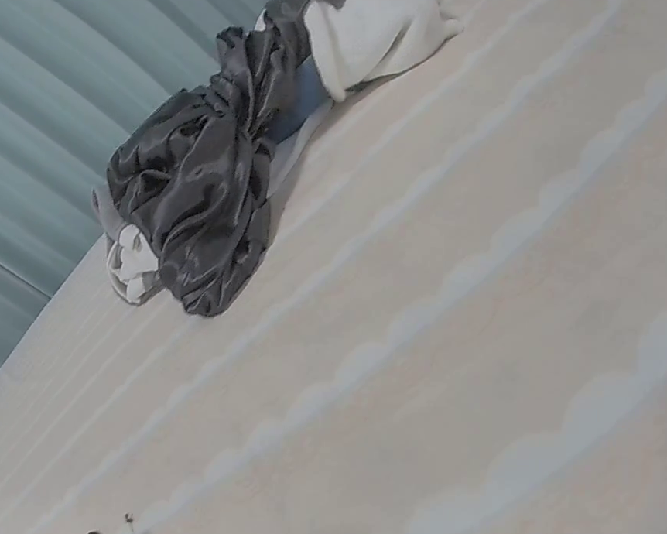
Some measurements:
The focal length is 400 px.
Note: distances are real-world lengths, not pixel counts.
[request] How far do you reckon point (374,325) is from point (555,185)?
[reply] 10.2 cm
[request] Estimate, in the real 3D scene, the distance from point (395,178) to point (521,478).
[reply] 19.2 cm
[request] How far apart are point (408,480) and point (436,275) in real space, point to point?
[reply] 9.1 cm
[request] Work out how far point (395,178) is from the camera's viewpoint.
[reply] 26.1 cm
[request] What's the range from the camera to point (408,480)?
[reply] 12.5 cm
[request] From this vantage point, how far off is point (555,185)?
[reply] 17.8 cm
